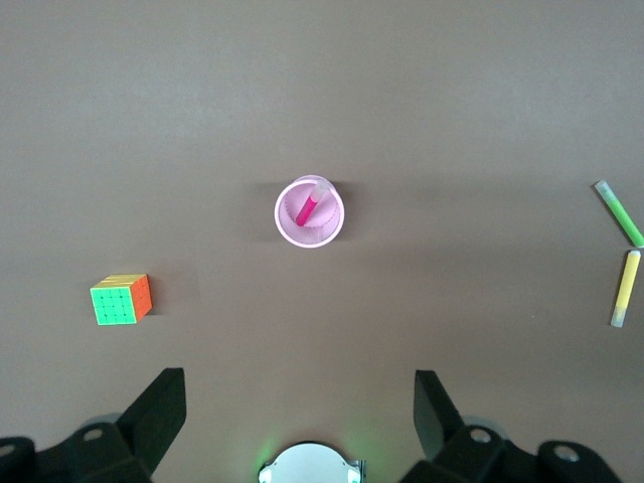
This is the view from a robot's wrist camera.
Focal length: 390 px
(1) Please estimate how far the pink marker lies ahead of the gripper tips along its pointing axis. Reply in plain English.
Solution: 13.4 in in the pointing direction.
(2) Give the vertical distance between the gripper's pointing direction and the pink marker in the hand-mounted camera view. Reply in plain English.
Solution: That's 4.2 in up, gripper frame.
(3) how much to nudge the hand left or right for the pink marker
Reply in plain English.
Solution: 0.3 in to the right to line up with the pink marker.
